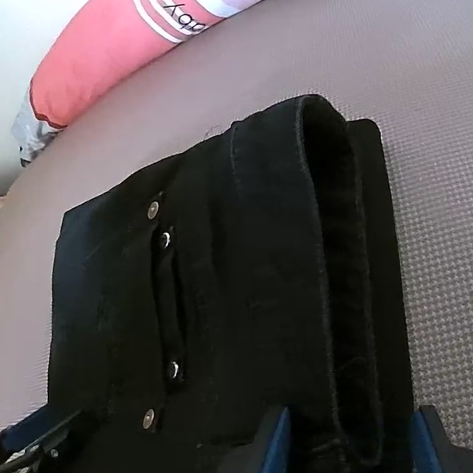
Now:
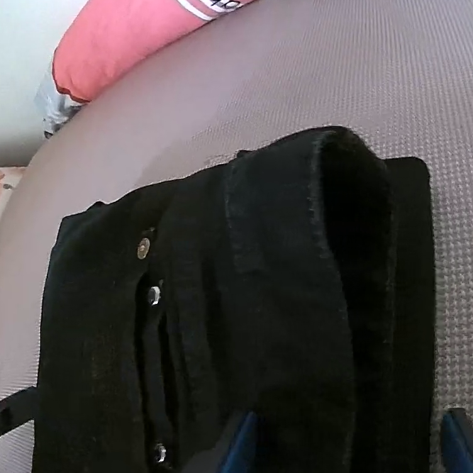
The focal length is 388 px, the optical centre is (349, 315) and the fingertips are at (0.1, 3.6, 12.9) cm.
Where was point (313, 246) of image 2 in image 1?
[300, 179]
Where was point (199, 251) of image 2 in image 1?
[207, 195]
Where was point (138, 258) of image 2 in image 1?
[148, 218]
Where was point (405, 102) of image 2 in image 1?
[360, 86]
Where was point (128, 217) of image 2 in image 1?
[135, 190]
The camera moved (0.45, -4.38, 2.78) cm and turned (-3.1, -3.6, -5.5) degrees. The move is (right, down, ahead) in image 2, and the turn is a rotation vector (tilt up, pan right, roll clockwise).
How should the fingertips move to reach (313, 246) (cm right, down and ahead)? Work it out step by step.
Match in image 1: (300, 179)
Lens distortion: too large to triangulate
Estimated depth ≈ 11.0 cm
Right of the camera = (x − centre x) × depth / focal length = (313 − 349) × 11.0 / 388 = -1.0 cm
Down from the camera = (y − centre y) × depth / focal length = (246 − 315) × 11.0 / 388 = -2.0 cm
From the fingertips = (right, down, depth) − fingertips = (-1.0, -2.0, 11.0) − (0.1, 3.6, 12.9) = (-1.1, -5.6, -1.9) cm
Is that point where the fingertips would close? no
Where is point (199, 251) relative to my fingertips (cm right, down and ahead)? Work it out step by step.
Match in image 1: (207, 195)
Lens distortion: too large to triangulate
Estimated depth ≈ 13.5 cm
Right of the camera ≈ -5.6 cm
Down from the camera ≈ -2.4 cm
From the fingertips = (right, down, depth) − fingertips = (-5.6, -2.4, 13.5) − (0.1, 3.6, 12.9) = (-5.7, -6.0, 0.6) cm
Is that point where the fingertips would close? no
